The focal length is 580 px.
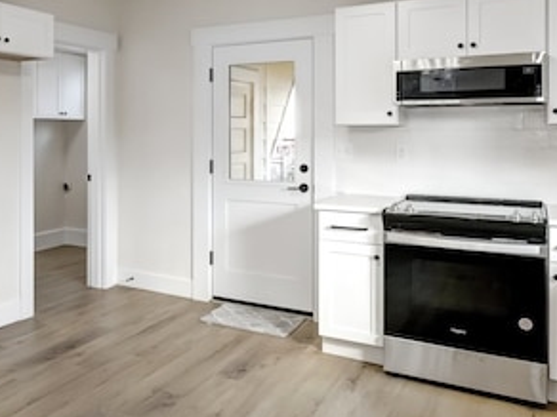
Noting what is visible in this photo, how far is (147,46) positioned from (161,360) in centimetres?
257

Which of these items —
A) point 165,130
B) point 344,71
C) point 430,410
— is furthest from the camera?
point 165,130

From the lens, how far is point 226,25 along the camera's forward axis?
4.35 m

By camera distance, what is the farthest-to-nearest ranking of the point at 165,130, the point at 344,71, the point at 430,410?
the point at 165,130 > the point at 344,71 > the point at 430,410

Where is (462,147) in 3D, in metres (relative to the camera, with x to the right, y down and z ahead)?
(1.11, -0.39, 3.80)

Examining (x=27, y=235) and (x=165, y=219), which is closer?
(x=27, y=235)

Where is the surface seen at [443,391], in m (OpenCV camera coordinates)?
(0.83, 0.94, 3.33)

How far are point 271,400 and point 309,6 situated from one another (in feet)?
8.63

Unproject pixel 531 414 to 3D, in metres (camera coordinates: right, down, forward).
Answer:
(1.18, 0.97, 3.15)

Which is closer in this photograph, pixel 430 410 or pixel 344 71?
pixel 430 410

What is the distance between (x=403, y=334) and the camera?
3.40 metres

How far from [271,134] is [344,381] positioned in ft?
6.01

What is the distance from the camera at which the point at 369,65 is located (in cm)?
364

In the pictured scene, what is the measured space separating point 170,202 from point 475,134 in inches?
91.9

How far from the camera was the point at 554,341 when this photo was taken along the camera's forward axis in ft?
10.5

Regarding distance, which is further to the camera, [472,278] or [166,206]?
[166,206]

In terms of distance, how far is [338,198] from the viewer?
3.87 metres

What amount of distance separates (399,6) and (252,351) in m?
2.27

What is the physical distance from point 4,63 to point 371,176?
259 centimetres

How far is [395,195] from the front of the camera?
4.00 m

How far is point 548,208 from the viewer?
350cm

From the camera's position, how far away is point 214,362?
3.50 m

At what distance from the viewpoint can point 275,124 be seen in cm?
435
